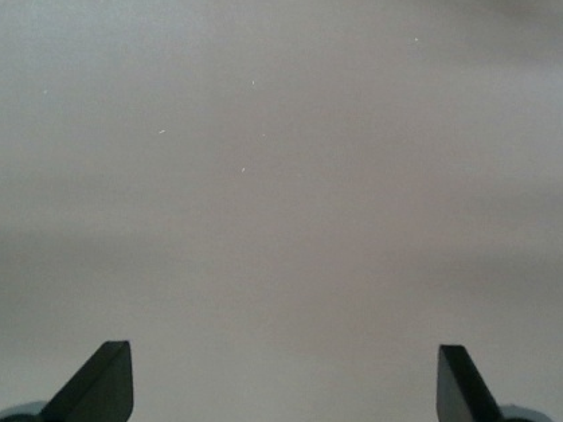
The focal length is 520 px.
Not the pixel distance, the real one: how far is pixel (333, 217) from pixel (555, 331)?
[1] 28.8 cm
[2] 13.5 cm
[1]

how far away is pixel (161, 133) from the camera in this shot
[1] 33.6 cm
[2] 161.3 cm
[3] 95.6 cm
[4] 56.7 cm
[4]

What distance is pixel (0, 54) from the camera at?
[1] 12.9 cm
[2] 34.4 cm
[3] 56.2 cm
[4] 21.1 cm
[3]

Where along the depth axis is pixel (333, 217), counting from the camera?
[1] 36.5 cm
[2] 89.9 cm
[3] 57.3 cm
[4] 141.2 cm
[3]

